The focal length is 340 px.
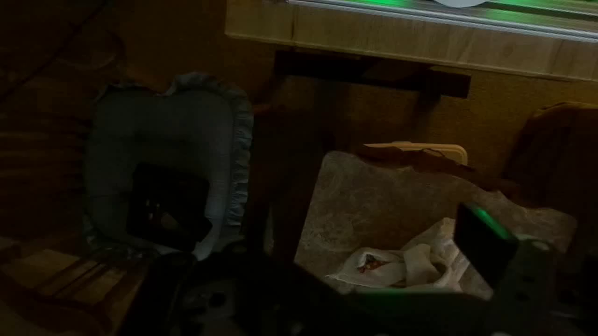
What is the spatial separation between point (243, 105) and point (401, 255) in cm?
48.0

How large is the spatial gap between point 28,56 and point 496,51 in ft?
2.784

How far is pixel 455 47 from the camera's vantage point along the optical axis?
0.491 metres

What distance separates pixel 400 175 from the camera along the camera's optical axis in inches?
26.67

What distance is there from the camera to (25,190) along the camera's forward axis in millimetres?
769

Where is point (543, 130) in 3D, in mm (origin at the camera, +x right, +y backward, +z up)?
(805, -1142, 133)

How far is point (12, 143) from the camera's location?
726 mm

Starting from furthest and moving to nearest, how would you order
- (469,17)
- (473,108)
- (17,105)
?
(473,108) → (17,105) → (469,17)

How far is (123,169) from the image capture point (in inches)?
32.95

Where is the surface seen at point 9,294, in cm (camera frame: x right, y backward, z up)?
(-54.6, -64.2, -23.1)

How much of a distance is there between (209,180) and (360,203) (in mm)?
367

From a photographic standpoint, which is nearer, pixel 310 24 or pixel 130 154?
pixel 310 24

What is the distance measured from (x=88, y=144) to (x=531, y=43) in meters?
0.928

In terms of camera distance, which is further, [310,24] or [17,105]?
[17,105]

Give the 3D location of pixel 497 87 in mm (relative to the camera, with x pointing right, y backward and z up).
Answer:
(681, -1189, 291)

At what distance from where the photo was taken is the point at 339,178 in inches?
26.96

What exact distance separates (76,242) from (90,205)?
0.310ft

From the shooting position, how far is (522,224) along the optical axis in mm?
679

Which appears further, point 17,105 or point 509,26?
point 17,105

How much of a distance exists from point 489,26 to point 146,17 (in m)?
1.144

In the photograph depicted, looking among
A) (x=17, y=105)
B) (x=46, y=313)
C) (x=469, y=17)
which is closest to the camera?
(x=469, y=17)

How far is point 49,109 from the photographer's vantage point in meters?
0.777

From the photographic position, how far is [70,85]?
0.800 m
